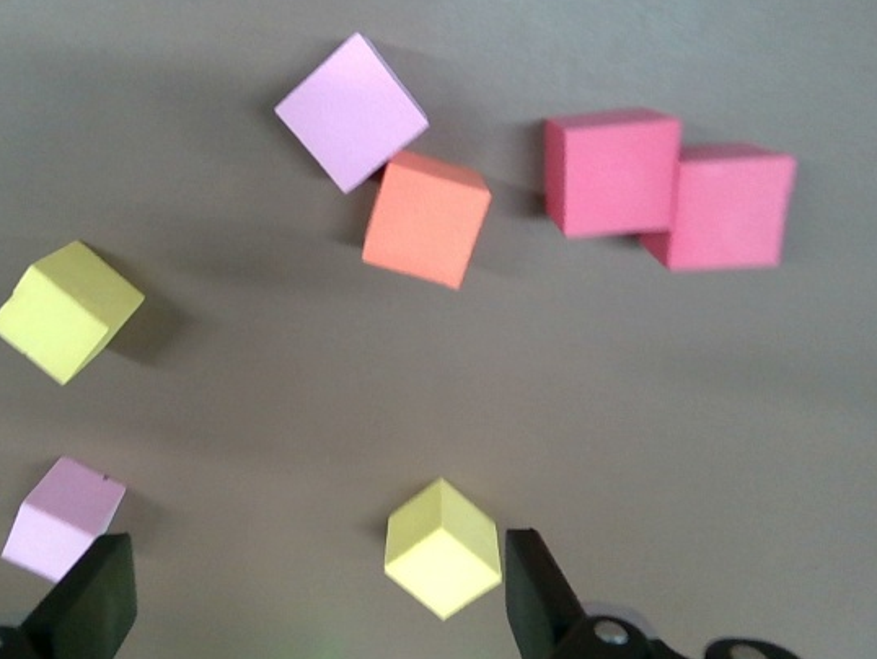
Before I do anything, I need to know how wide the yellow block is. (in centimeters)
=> 9.1 cm
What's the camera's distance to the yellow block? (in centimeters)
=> 45.0 cm
